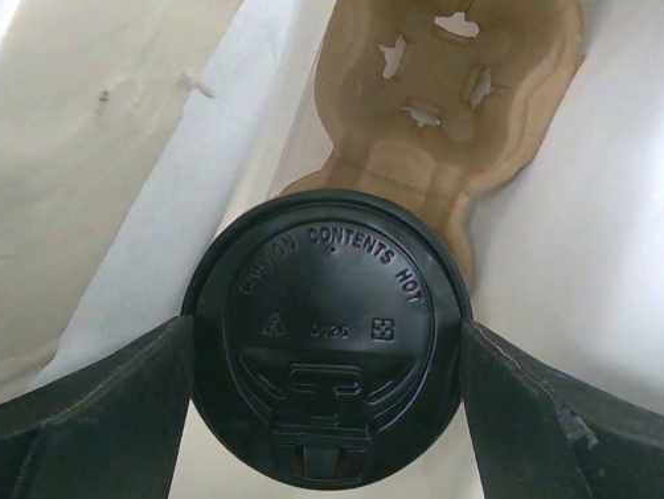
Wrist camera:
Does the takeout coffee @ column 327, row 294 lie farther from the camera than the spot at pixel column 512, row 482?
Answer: Yep.
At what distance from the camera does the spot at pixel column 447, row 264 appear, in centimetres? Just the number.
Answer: 14.5
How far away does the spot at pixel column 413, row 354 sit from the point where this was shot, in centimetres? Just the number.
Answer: 14.1
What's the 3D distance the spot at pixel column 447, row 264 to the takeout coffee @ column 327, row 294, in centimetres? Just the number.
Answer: 3.5
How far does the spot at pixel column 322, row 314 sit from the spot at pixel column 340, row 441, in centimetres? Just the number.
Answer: 3.5
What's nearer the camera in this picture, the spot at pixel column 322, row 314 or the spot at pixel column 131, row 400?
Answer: spot at pixel column 131, row 400
